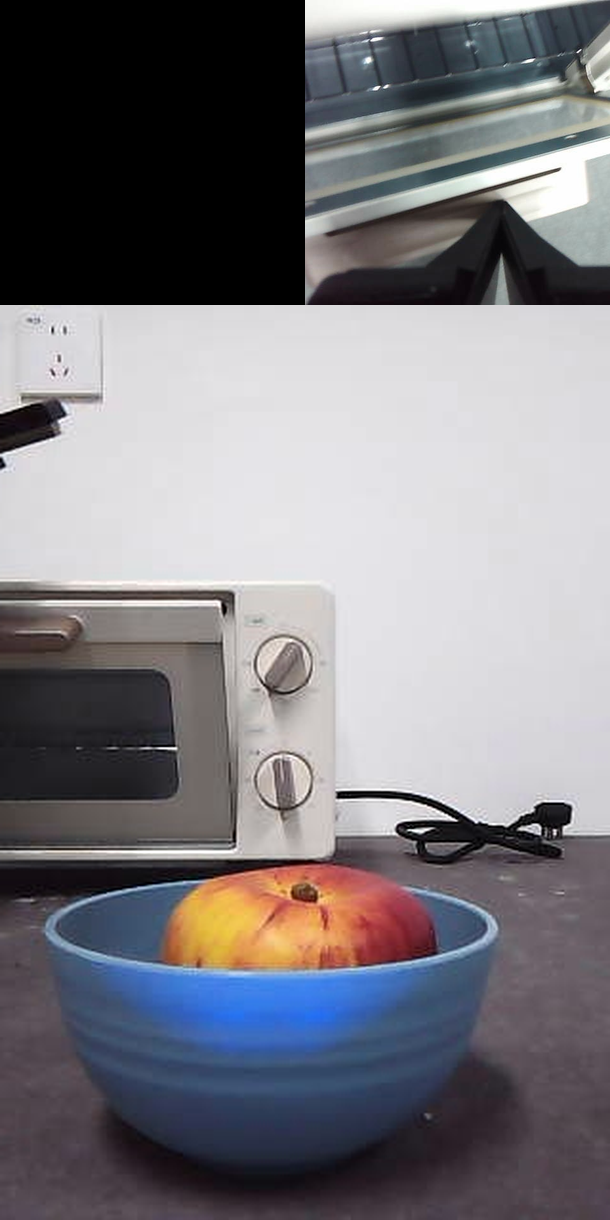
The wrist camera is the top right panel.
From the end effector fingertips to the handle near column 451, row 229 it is thirty-one millimetres.
